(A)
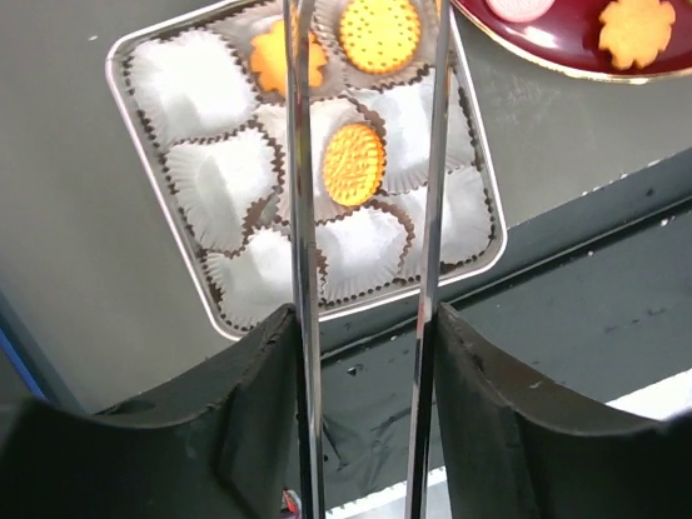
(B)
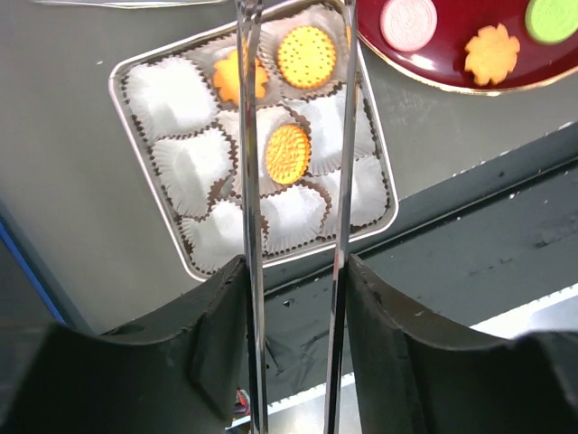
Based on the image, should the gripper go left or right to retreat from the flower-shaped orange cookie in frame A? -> left
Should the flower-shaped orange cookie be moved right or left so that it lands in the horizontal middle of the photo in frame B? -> left
